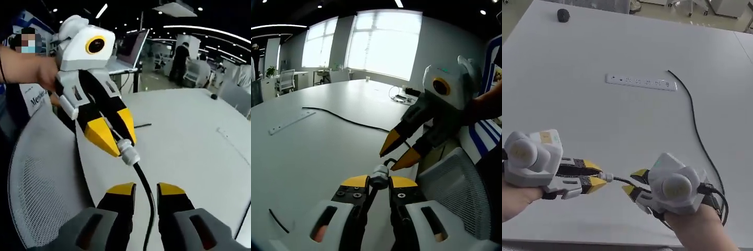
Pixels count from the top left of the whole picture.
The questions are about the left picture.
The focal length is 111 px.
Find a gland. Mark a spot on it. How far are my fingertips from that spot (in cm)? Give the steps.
Where the fingertips would meet: at (145, 180), depth ≈ 12.5 cm
Gland: at (128, 155), depth ≈ 11.9 cm
Forward = object depth - fingertip depth = 11.9 - 12.5 = -0.6 cm
Right of the fingertips ≈ -2.0 cm
Down from the fingertips ≈ -3.4 cm
Total distance = √(forward² + right² + down²) = √((-0.6)² + (-2.0)² + (-3.4)²) = 4.0 cm
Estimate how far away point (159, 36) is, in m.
3.90
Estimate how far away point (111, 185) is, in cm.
23.6
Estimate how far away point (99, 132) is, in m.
0.11
